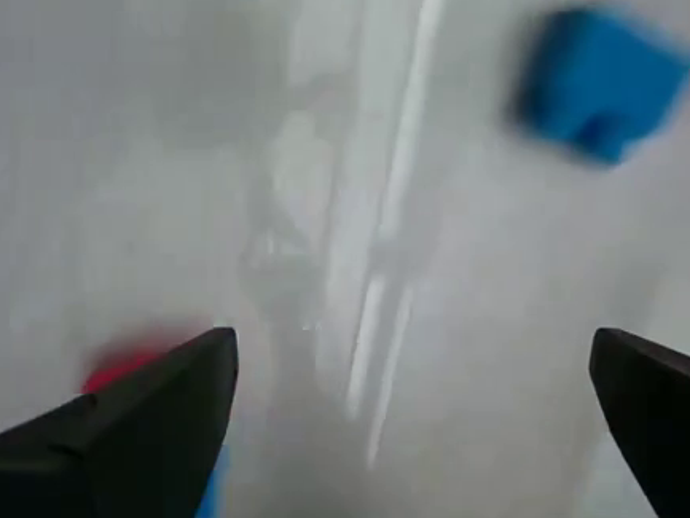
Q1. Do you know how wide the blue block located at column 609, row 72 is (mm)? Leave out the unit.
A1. 67

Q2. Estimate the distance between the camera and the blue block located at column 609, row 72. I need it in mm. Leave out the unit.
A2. 228

